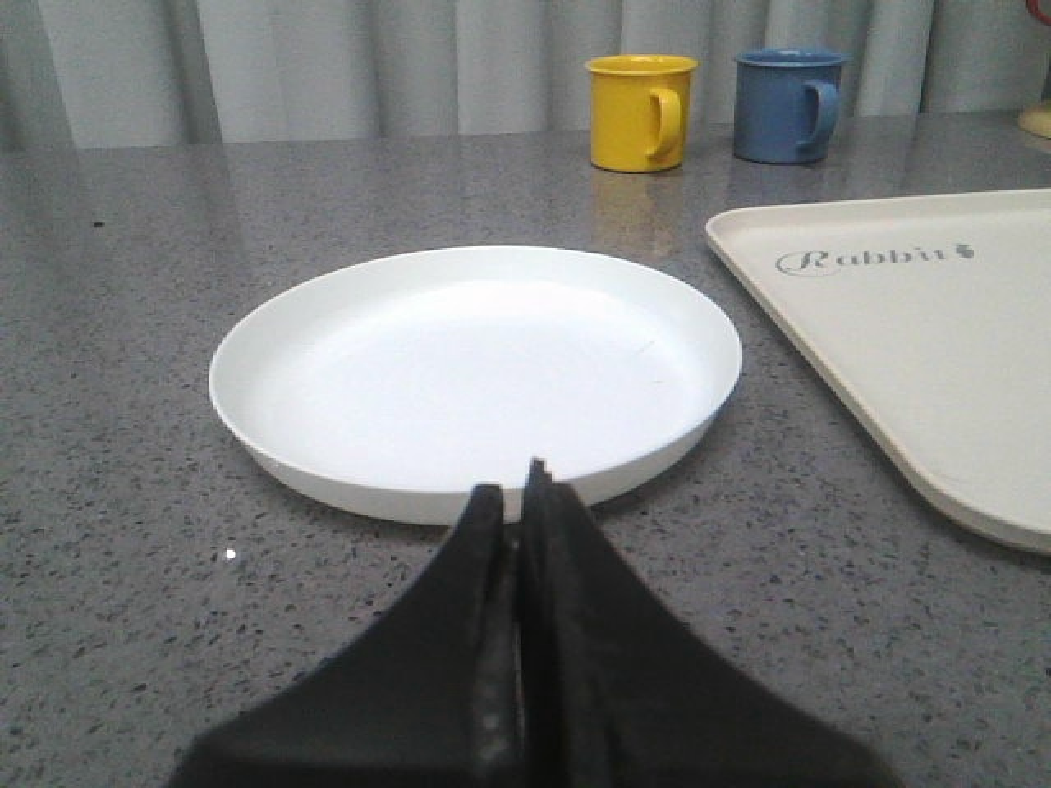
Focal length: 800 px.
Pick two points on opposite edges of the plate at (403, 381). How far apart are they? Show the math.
Actual size ≈ 17.0 cm
Edge pixels: (213, 404), (739, 364)
Size in the image = √((739 − 213)² + (404 − 364)²) = 528 px
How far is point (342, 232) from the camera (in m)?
0.47
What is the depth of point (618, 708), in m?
0.06
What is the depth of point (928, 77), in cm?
70.9
